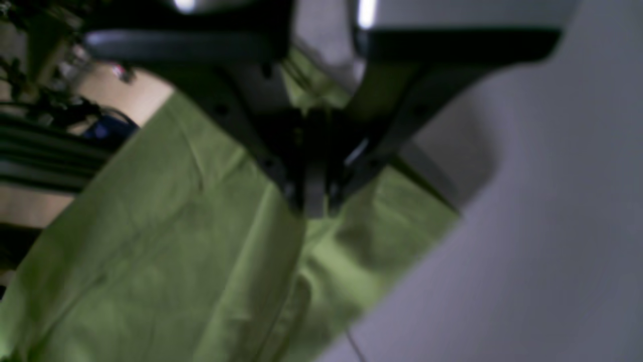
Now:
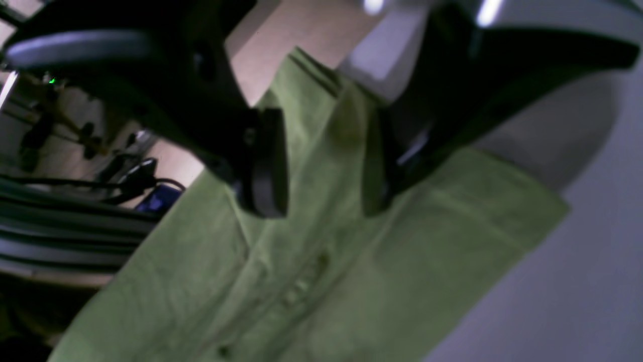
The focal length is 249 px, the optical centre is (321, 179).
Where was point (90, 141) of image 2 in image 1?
[16, 79]
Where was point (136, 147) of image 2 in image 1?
[64, 83]
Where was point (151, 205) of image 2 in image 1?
[97, 133]
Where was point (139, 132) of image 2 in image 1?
[65, 67]
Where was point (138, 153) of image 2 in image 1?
[67, 90]
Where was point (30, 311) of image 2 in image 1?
out of view
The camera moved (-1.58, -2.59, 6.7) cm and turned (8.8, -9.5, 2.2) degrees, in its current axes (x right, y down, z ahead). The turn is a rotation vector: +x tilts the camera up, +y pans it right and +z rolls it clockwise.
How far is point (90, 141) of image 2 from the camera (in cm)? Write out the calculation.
Match in image 1: (16, 79)
Lens distortion: too large to triangulate
Depth by eye ≈ 189.2 cm
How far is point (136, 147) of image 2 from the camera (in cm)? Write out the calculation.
Match in image 1: (64, 83)
Lens distortion: too large to triangulate
Depth by eye ≈ 162.0 cm
